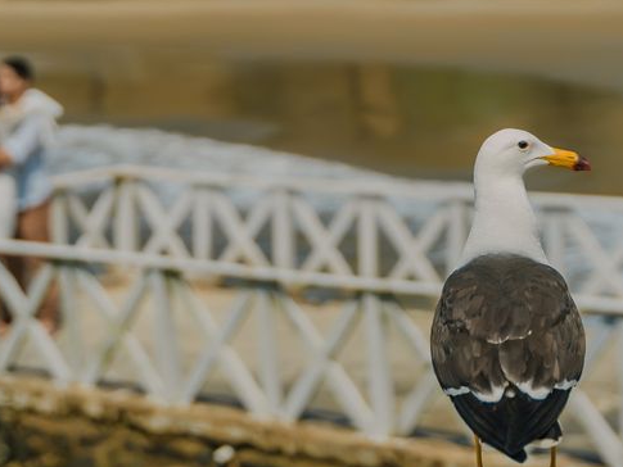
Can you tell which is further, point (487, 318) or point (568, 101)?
point (568, 101)

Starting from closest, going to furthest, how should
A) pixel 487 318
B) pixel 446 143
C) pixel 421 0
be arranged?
pixel 487 318, pixel 446 143, pixel 421 0

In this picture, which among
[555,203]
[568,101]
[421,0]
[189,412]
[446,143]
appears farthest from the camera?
[421,0]

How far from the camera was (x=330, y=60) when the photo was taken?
186 feet

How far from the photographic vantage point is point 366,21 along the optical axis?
70681mm

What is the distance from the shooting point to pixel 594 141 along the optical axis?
36050mm

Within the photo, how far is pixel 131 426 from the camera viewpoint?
14325 mm

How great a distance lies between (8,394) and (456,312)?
919 centimetres

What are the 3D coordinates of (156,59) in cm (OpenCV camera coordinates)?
(-395, -443, 6094)

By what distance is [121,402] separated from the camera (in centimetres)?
1449

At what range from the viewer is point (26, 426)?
14609mm

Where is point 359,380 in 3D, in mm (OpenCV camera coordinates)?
(292, 904, 14750)

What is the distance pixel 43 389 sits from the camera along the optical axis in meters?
14.9

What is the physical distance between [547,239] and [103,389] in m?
3.97

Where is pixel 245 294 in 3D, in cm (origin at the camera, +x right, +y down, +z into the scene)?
(-37, 35, 1370)

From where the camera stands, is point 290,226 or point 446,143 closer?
point 290,226

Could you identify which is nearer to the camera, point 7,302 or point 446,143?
point 7,302

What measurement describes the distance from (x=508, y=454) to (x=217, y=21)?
6964cm

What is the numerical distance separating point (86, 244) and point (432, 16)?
5134 centimetres

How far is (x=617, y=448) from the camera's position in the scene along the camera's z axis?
40.0 ft

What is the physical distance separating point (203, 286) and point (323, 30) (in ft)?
161

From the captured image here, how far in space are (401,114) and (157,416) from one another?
28.2 meters

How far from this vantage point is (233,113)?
44.2 meters
